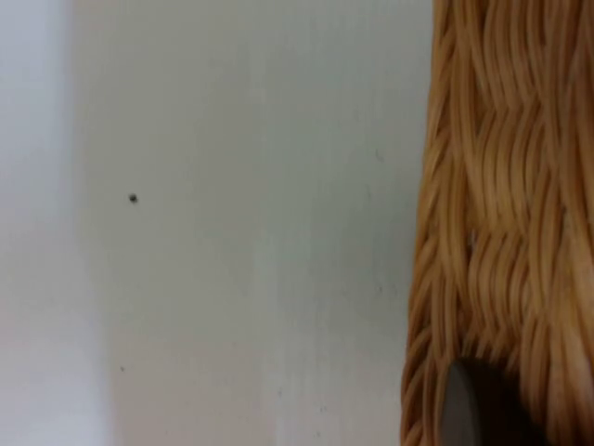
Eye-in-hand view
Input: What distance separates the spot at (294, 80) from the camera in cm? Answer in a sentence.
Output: It's roughly 20.0cm from the lens.
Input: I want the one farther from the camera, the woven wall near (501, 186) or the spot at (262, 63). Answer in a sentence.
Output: My answer is the spot at (262, 63).
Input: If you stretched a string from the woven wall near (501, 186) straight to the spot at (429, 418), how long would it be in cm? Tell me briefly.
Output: Just about 6.4cm.
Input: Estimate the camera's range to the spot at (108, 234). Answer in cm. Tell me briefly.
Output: Approximately 17.5cm.
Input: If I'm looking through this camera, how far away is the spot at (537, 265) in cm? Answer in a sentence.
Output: The depth is 10.8cm.
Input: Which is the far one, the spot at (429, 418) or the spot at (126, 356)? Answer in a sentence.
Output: The spot at (126, 356) is the farther one.
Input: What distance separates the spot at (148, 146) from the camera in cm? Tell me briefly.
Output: Somewhere near 18.0cm.
